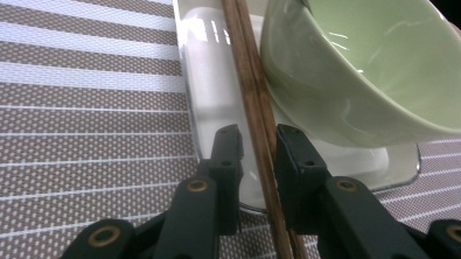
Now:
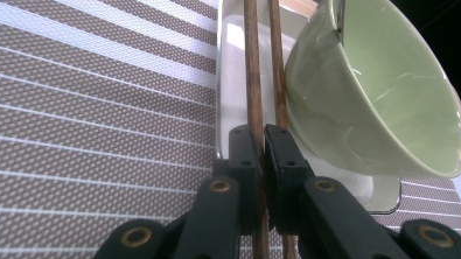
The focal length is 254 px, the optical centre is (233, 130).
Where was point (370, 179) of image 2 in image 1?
[383, 150]
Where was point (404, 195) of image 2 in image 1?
[425, 157]
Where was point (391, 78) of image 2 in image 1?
[381, 35]
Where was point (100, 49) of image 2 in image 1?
[52, 79]
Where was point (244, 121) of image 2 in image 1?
[229, 120]
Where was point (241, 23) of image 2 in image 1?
[202, 15]
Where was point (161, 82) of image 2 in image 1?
[127, 99]
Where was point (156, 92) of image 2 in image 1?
[123, 111]
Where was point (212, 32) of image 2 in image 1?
[175, 31]
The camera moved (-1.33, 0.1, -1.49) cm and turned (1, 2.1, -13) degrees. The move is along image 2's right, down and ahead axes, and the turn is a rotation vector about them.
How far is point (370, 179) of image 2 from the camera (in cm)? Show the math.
Same point in image 1: (383, 150)
Lens distortion: small
With the camera's turn undone = (383, 150) rotated by (-1, -2.1, 13) degrees = (363, 186)
Shift in x = 363 - 370 = -7 px, too small to triangulate
Estimated depth ≈ 19.2 cm
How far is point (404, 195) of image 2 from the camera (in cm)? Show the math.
Same point in image 1: (425, 157)
Lens distortion: small
With the camera's turn undone = (425, 157) rotated by (-1, -2.1, 13) degrees = (400, 201)
Shift in y = 201 - 195 = 6 px, too small to triangulate
Estimated depth ≈ 21.8 cm
